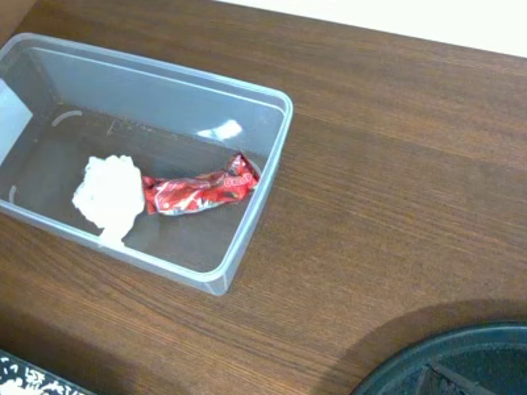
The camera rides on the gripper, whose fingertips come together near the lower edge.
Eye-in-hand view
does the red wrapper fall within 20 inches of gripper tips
yes
